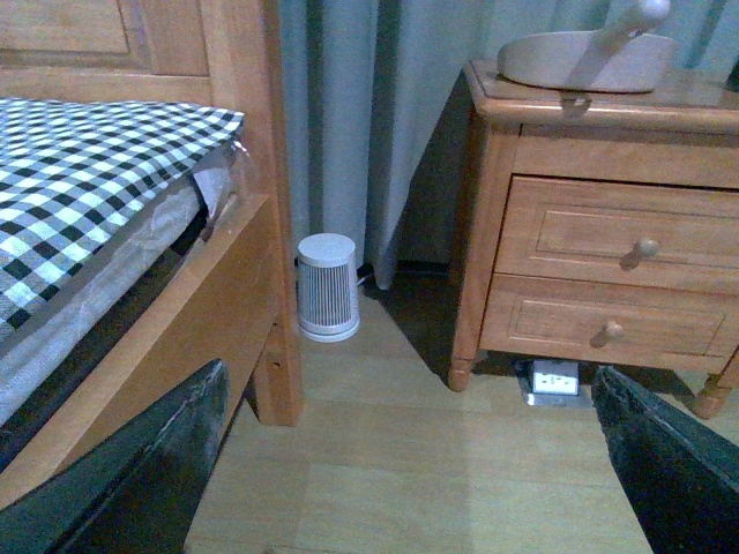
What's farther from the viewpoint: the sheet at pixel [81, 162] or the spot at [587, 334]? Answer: the spot at [587, 334]
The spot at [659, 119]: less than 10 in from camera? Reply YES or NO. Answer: NO
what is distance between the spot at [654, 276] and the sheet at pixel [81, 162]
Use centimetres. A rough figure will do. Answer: 70 cm
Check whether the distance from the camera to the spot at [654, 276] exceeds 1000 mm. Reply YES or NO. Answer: NO
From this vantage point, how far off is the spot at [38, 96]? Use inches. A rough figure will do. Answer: 20 in
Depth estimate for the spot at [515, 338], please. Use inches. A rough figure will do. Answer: 30 in
